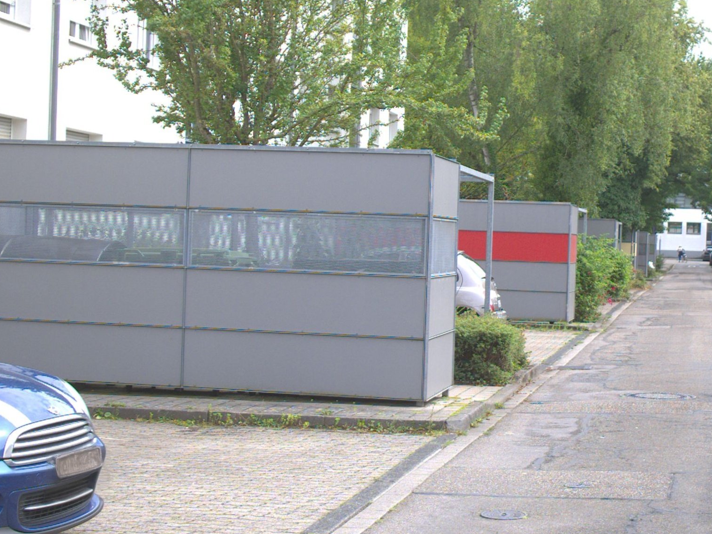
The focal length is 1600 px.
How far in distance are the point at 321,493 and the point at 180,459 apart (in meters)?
1.75

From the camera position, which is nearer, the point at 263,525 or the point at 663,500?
the point at 263,525

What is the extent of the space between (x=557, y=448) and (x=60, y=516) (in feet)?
18.5

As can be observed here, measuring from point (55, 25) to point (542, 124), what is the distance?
71.7ft

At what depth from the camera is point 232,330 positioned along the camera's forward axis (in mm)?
14653

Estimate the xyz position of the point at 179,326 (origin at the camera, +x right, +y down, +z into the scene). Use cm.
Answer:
(-162, 54, 1475)

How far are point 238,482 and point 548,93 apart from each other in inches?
1509

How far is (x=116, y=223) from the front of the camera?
48.6 ft

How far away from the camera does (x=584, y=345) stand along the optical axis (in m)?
25.0

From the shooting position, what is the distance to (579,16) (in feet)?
140

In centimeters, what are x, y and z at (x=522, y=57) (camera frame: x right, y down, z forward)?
(455, -569, 4382)

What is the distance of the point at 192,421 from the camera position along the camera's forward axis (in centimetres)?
1358

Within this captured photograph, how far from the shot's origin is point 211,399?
14.3 m

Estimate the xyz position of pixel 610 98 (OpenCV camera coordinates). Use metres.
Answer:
(7.30, -4.81, 45.87)

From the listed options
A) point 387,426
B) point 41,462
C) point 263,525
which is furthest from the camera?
point 387,426

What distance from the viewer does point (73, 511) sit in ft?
25.2

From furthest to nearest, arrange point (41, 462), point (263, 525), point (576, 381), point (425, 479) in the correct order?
point (576, 381) > point (425, 479) > point (263, 525) > point (41, 462)

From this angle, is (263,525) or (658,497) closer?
(263,525)

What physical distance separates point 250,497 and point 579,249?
2086 cm

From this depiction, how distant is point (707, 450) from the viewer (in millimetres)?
12063

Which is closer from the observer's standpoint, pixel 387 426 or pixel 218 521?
pixel 218 521

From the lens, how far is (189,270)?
1473 cm

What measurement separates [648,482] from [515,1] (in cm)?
3395
